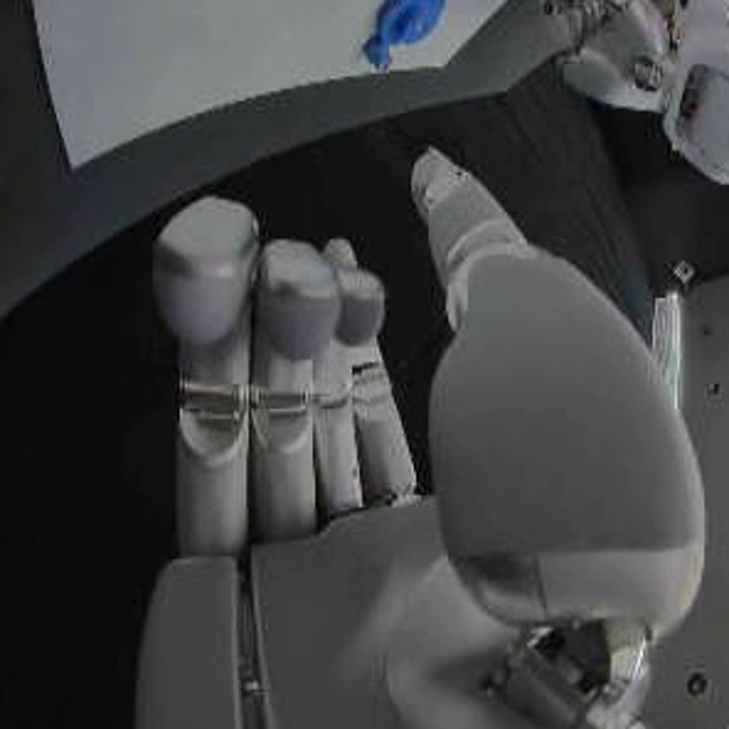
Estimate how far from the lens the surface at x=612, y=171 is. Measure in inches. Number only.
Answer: 71.4
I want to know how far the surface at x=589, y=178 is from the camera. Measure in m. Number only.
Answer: 1.530
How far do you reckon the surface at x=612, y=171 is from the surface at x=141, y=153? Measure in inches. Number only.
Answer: 107.9
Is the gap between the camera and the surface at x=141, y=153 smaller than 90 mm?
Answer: nope
